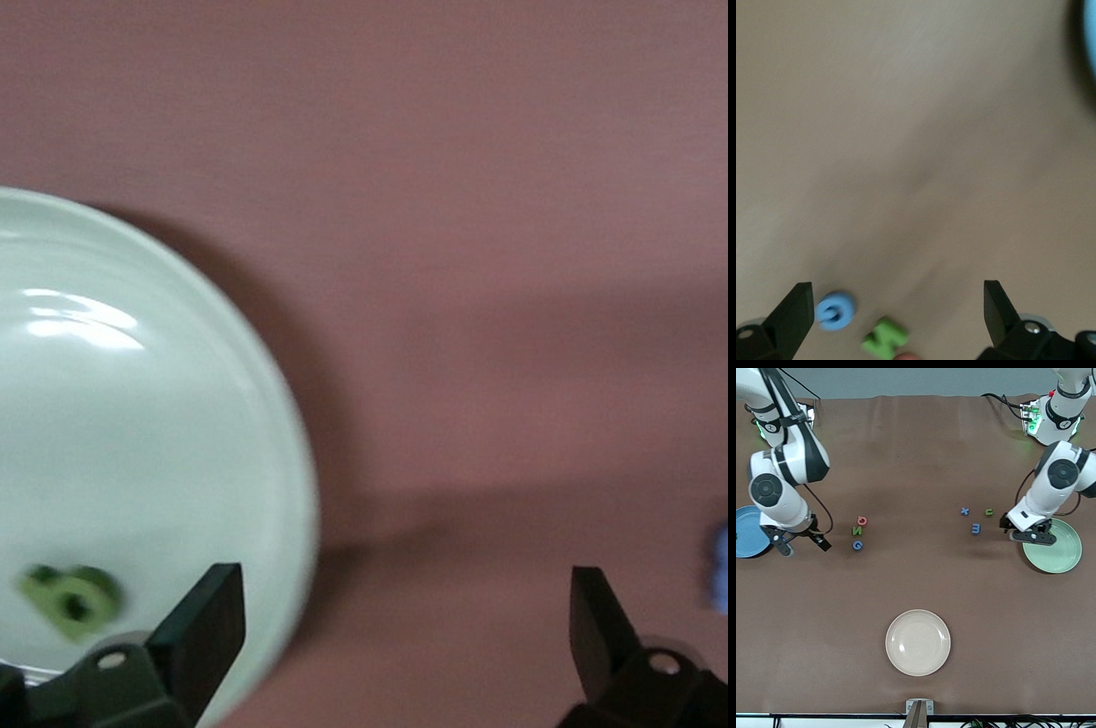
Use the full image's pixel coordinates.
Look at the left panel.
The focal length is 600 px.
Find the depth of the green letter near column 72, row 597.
21.9cm.
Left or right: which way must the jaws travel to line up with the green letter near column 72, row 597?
Left.
